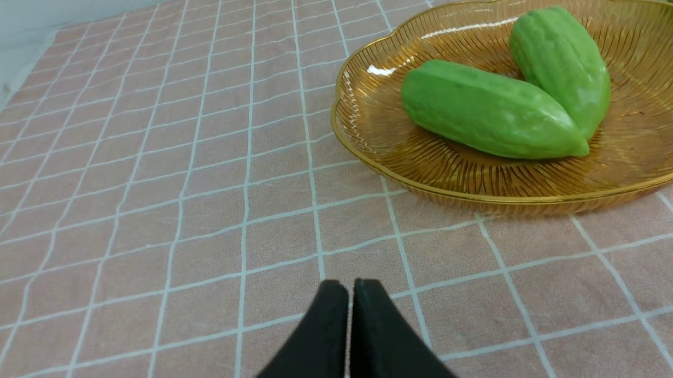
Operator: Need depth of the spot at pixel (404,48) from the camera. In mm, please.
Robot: Around 393 mm.
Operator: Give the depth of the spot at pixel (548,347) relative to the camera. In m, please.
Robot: Looks like 0.223 m.
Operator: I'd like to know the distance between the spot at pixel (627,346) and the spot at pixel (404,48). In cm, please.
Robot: The distance is about 26.4 cm.
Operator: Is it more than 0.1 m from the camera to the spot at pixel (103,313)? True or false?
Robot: True
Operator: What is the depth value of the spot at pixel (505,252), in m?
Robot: It's roughly 0.265 m from the lens.
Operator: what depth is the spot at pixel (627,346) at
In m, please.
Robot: Around 0.216 m.
